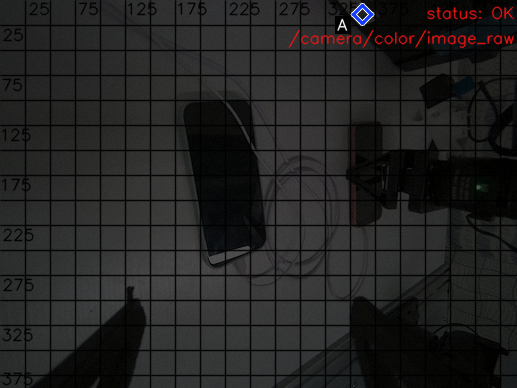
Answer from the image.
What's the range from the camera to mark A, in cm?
27.4
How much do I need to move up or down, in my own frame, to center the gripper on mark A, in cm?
up 13.9
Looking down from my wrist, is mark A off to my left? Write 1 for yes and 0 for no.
0
